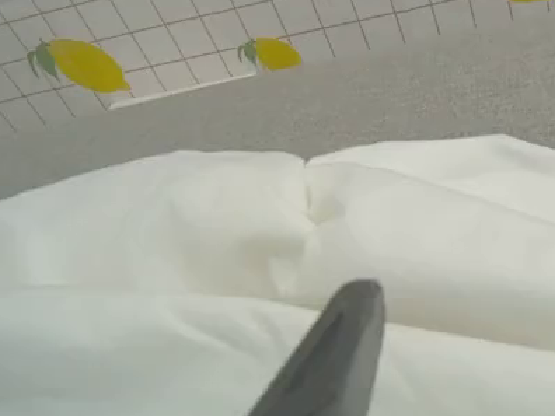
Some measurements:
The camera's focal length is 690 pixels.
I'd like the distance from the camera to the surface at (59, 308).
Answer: 26.4 centimetres
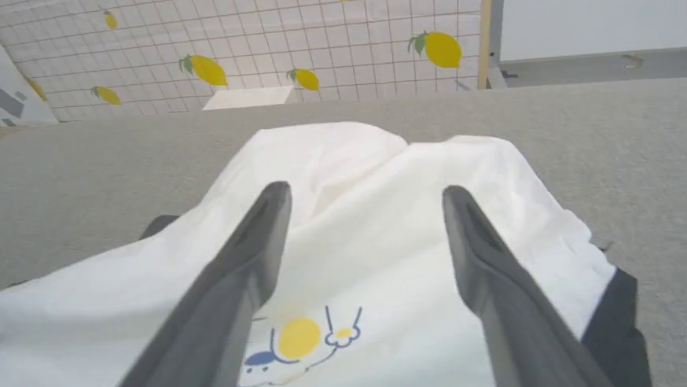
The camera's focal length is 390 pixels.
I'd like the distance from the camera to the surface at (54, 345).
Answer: 21.8 centimetres
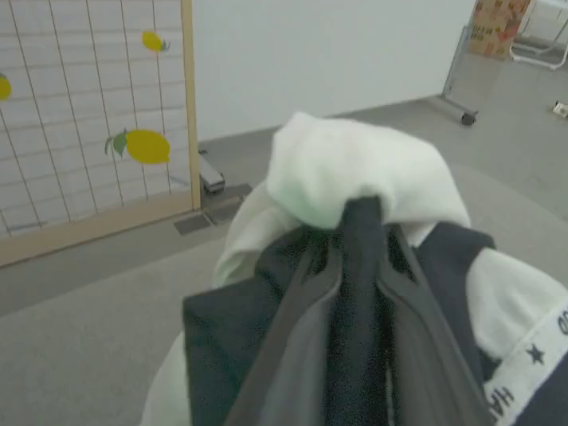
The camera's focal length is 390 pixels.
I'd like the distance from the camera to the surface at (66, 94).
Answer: 68.5 centimetres
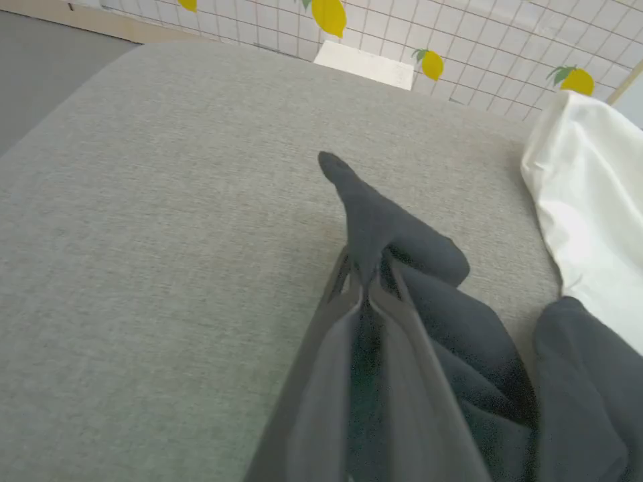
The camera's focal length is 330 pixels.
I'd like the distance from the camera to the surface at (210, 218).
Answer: 20.5 centimetres
